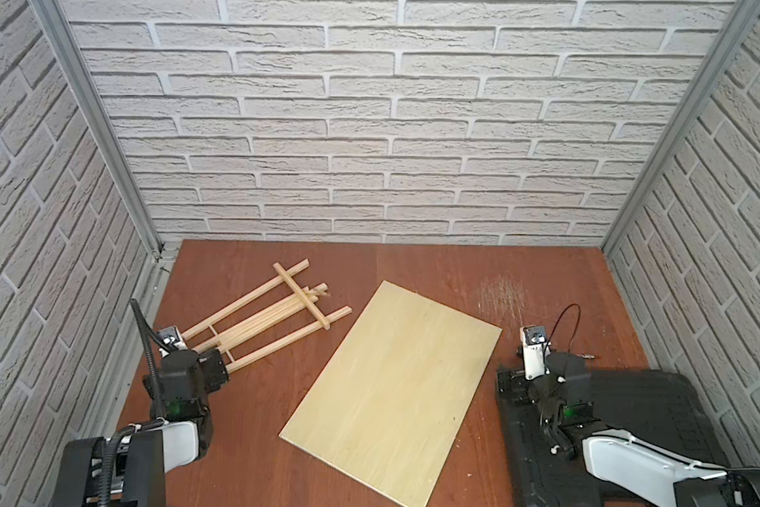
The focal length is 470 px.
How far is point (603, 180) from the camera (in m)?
1.11
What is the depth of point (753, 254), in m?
0.81
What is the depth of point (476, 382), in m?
0.98
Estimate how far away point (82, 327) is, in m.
0.95
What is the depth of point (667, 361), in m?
1.03
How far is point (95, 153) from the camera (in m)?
0.99
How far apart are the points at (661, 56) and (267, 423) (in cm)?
102.4
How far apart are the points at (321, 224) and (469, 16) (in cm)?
56.8
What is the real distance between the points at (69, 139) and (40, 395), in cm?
47.6
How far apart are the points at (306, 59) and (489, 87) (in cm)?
36.4
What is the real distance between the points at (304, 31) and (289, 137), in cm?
22.6
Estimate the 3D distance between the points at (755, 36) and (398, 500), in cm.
101.3
